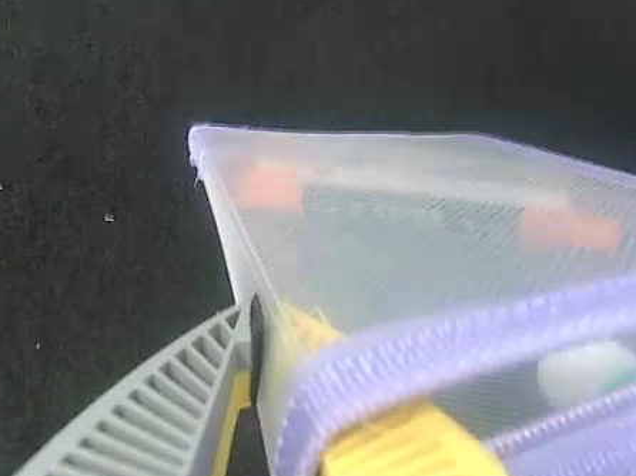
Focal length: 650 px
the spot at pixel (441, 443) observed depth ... 9.2 centimetres
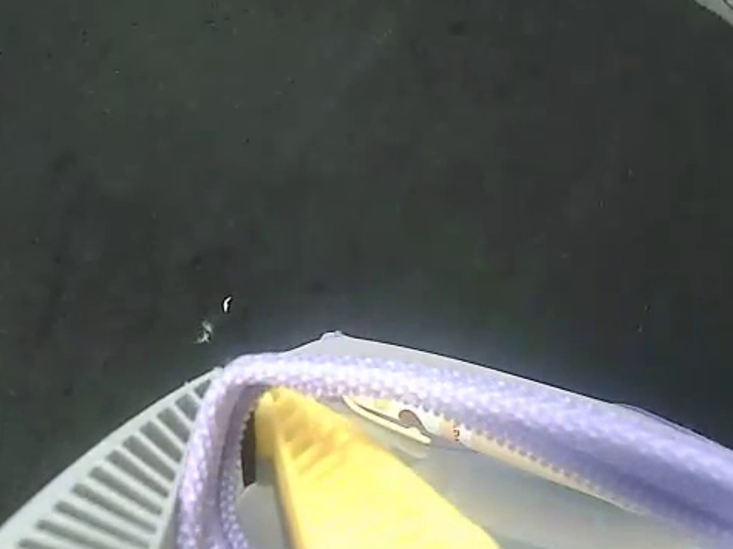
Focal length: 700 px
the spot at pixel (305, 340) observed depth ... 27.8 centimetres
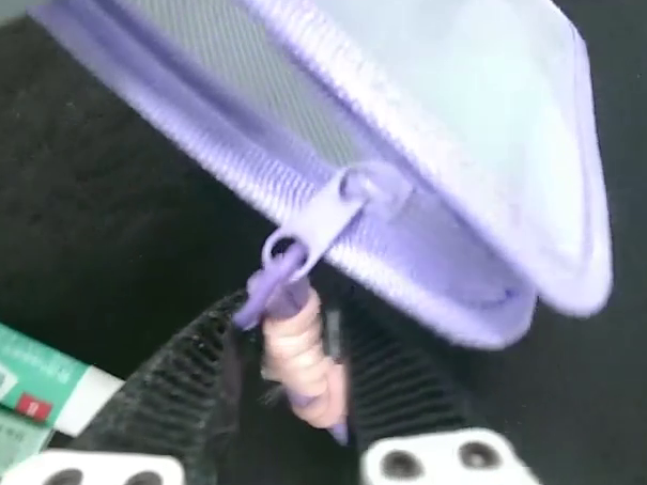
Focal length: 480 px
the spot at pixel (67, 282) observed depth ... 16.2 centimetres
